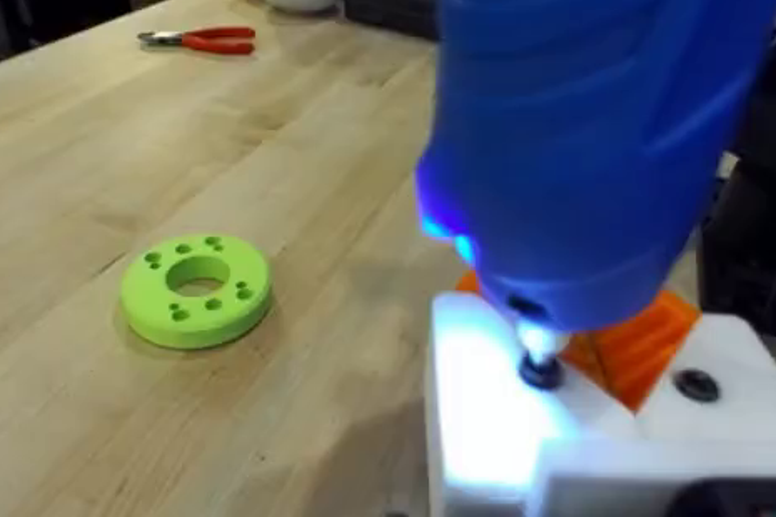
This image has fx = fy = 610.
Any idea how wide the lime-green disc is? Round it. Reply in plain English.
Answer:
The true width of the lime-green disc is 8 centimetres.
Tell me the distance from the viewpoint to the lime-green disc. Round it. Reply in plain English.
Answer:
From the viewpoint of this photo, the lime-green disc is 35 centimetres away.
